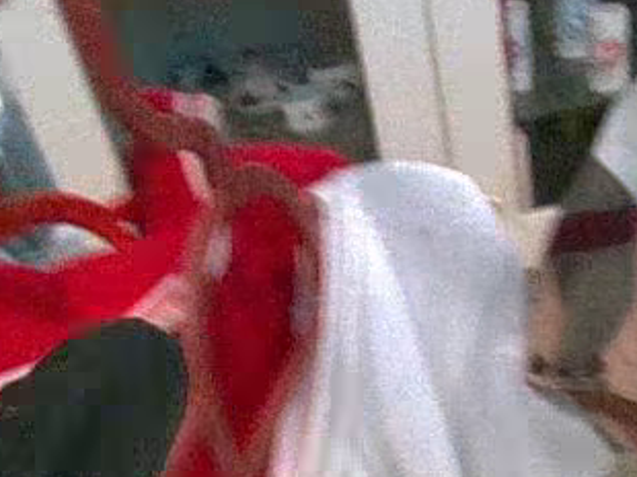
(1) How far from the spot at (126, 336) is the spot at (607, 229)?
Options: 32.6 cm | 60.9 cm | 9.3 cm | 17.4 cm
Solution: 32.6 cm
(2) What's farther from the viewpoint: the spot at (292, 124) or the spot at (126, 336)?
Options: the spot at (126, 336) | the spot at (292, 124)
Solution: the spot at (292, 124)
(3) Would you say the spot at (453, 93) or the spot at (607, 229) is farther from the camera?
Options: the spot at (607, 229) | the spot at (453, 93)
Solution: the spot at (453, 93)
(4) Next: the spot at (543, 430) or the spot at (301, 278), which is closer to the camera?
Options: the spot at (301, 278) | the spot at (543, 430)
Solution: the spot at (301, 278)
